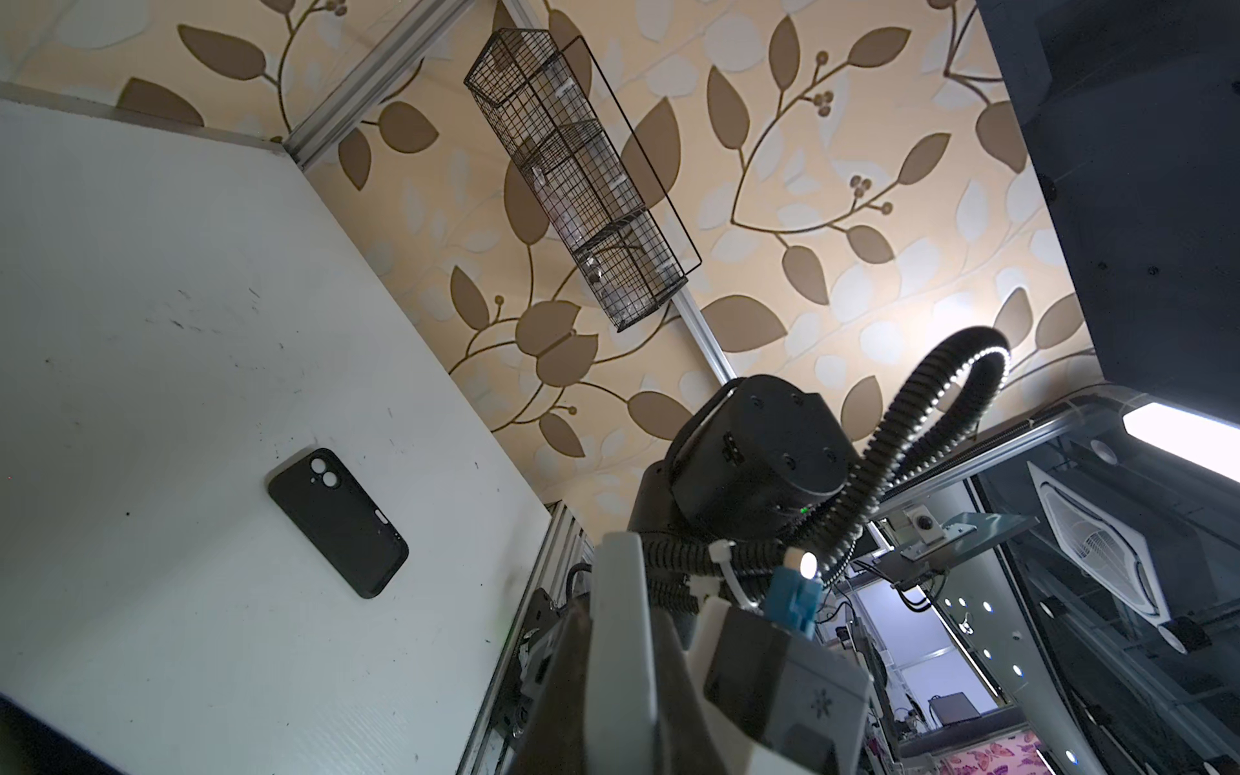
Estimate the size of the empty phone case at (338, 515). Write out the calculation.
Physical span ≈ 15.0 cm
Edge pixels: (292, 464), (392, 576)
Span in the image = √((392 − 292)² + (576 − 464)²) = 150 px
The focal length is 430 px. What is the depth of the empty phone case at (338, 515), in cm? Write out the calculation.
Distance from the camera = focal length × physical span ÷ span in the image = 430 × 15.0 ÷ 150 = 43.0 cm
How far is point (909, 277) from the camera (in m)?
0.694
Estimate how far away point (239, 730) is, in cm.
31.5
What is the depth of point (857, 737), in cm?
10.4
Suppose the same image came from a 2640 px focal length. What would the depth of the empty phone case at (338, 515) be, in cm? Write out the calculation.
Distance from the camera = focal length × physical span ÷ span in the image = 2640 × 15.0 ÷ 150 = 264.0 cm
